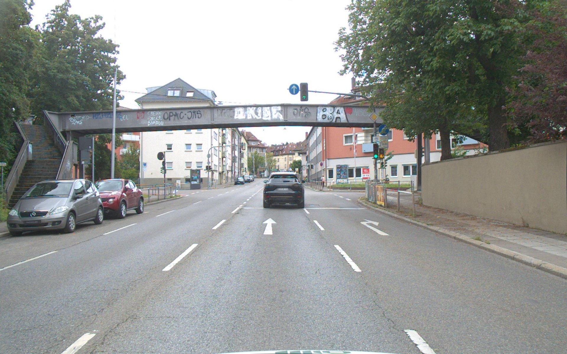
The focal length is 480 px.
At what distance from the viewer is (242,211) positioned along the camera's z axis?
20.8 metres

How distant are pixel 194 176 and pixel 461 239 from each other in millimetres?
56363

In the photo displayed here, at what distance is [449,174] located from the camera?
60.9 ft

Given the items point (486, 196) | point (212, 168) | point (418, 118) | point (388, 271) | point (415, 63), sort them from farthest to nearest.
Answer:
point (212, 168), point (418, 118), point (415, 63), point (486, 196), point (388, 271)

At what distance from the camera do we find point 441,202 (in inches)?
772

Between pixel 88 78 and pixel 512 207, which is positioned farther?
pixel 88 78

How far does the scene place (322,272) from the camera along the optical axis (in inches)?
302

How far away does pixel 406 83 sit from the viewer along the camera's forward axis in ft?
69.9

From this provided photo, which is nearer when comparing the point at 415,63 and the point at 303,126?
the point at 415,63

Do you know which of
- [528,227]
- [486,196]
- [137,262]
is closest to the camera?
[137,262]

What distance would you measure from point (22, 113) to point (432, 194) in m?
19.2

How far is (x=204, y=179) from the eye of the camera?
72658 mm

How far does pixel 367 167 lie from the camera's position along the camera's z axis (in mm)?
60263

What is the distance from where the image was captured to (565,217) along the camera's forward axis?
11.1 metres

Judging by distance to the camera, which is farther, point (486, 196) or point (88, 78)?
point (88, 78)

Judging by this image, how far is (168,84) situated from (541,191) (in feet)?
228

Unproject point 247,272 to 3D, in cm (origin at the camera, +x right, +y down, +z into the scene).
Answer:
(-64, 149, 760)

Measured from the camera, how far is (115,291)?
645 cm

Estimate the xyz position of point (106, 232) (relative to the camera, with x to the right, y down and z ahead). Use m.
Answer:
(-5.40, 1.65, 14.18)

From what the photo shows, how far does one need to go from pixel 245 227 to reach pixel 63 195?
18.8 feet

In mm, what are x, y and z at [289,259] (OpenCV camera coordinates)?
(30, 1502, 8761)

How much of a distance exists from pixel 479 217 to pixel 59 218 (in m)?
12.9

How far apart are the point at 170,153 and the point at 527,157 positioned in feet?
212
